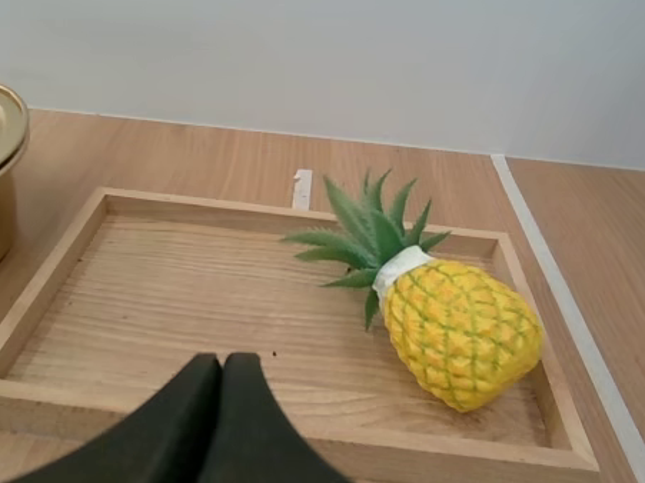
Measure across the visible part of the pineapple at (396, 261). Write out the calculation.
Physical size ≈ 12.8 cm
Endpoints: (326, 188), (512, 382)
Size in the image = √((512 - 326)² + (382 - 188)²) = 269 px
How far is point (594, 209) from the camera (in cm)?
42.0
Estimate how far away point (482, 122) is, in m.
0.463
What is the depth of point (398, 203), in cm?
29.6
